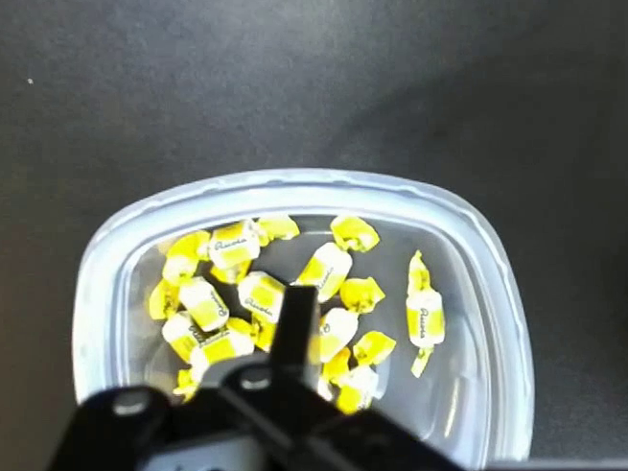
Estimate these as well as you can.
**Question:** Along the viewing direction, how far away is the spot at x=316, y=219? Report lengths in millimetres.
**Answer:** Somewhere near 323 millimetres.

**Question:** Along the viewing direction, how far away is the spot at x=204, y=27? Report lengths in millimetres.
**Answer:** Somewhere near 323 millimetres.

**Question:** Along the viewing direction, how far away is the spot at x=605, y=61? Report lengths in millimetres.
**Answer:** Somewhere near 303 millimetres.

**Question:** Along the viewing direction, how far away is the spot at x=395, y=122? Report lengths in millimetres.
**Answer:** Somewhere near 318 millimetres.

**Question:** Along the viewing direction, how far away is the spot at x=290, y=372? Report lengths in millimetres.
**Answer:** Somewhere near 123 millimetres.

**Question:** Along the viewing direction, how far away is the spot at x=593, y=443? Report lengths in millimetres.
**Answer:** Somewhere near 334 millimetres.

